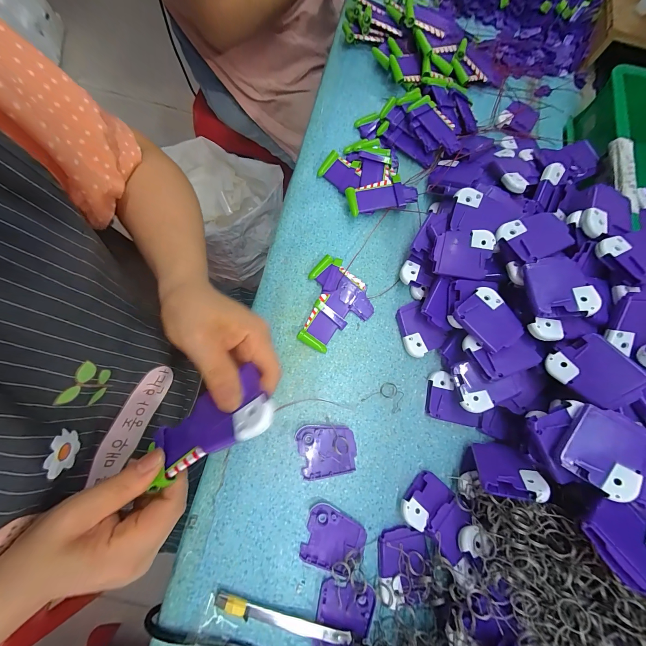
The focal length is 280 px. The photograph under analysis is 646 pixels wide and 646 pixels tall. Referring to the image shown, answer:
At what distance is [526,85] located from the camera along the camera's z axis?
444mm

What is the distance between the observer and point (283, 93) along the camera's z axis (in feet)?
1.956

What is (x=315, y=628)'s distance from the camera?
25.7 cm

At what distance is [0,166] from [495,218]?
40.5cm

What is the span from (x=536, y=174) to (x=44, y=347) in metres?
0.515

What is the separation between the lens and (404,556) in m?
0.272

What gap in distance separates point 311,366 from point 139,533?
0.198 metres

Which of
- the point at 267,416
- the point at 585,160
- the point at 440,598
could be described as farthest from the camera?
the point at 585,160

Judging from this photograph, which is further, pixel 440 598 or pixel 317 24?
pixel 317 24

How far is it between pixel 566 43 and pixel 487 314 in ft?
1.651

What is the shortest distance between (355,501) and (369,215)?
33.9 centimetres

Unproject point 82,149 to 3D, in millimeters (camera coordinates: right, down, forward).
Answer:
(-197, -142, 233)

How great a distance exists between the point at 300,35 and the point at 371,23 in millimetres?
242

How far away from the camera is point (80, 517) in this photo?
0.604 ft

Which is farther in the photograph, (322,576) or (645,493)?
(322,576)

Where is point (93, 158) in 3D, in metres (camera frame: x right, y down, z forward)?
(-0.192, -0.138, 0.238)

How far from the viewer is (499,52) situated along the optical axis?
44.5 centimetres

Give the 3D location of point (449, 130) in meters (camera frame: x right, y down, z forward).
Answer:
(0.173, -0.262, 0.388)

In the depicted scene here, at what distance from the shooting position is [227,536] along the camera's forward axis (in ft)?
0.925

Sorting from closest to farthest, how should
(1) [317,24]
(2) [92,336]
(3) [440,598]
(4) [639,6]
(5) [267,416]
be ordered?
(5) [267,416] < (2) [92,336] < (3) [440,598] < (4) [639,6] < (1) [317,24]

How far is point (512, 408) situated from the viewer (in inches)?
11.72

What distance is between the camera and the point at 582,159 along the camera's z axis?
1.178 feet

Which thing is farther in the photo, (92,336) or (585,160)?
(585,160)
